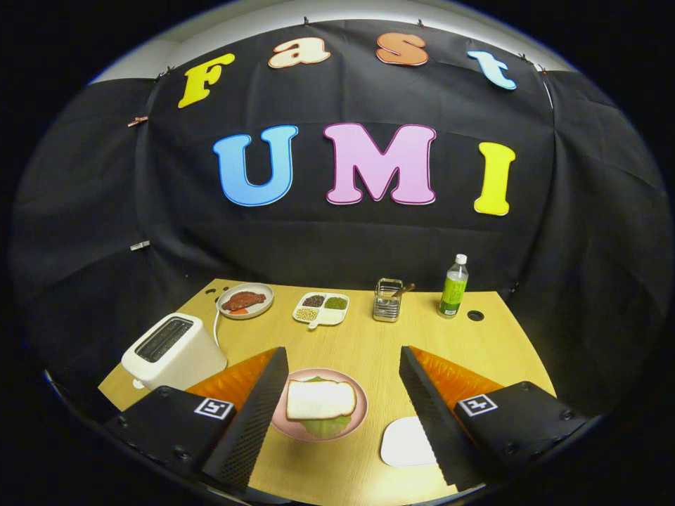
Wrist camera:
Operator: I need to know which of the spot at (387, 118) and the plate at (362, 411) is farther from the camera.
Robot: spot at (387, 118)
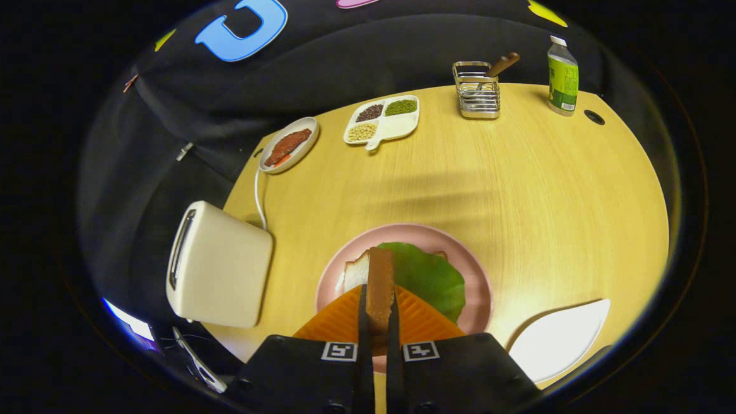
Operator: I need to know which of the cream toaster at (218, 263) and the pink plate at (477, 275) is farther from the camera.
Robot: cream toaster
